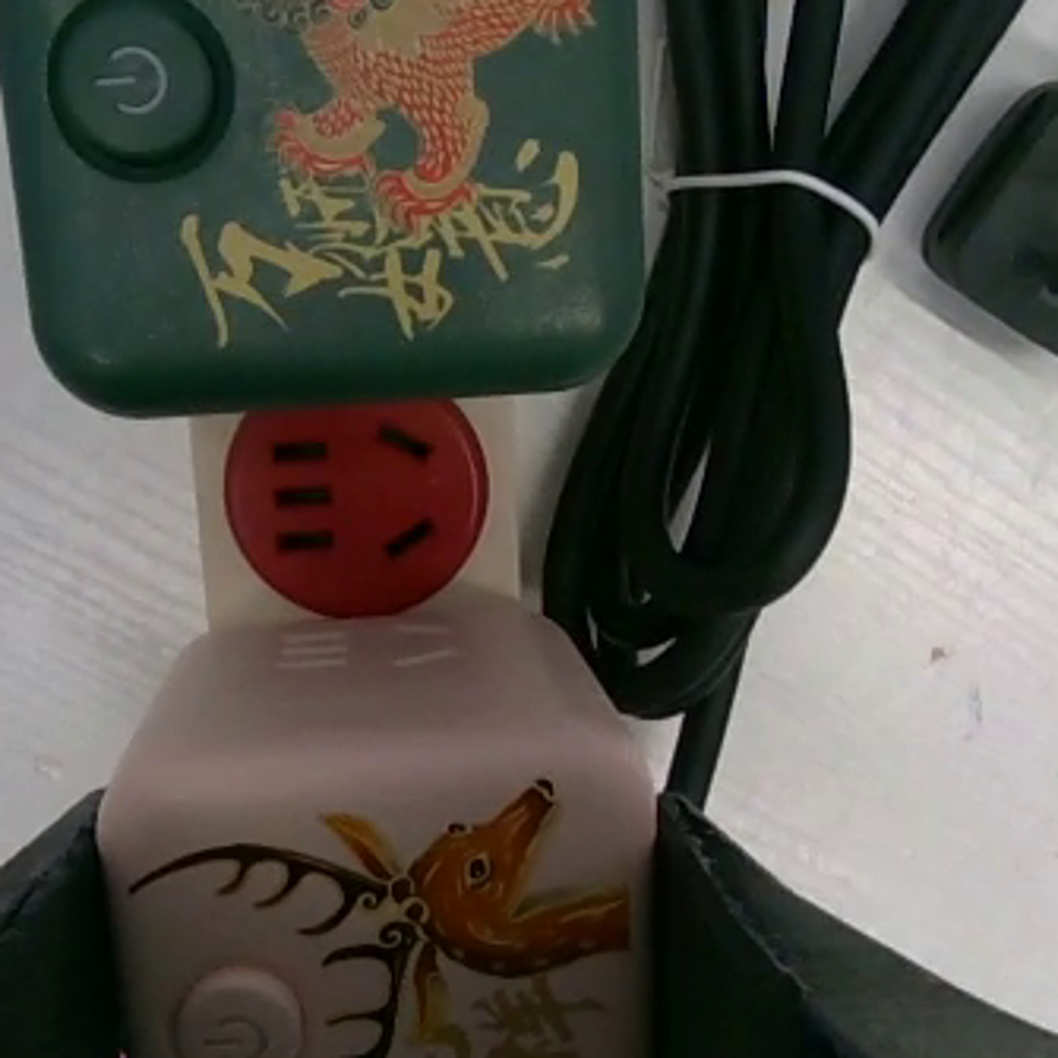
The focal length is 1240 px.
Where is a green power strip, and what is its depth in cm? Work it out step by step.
Position in the image: (320, 80)
Endpoints: (12, 128), (637, 110)
Apparent size = sqrt((637 - 12)^2 + (128 - 110)^2) = 625 px
True size: about 5.2 cm
Depth = focal length * true size / apparent size = 1240 * 5.2 / 625 = 10.3 cm
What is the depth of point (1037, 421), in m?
0.205
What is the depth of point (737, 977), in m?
0.092
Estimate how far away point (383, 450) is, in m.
0.155
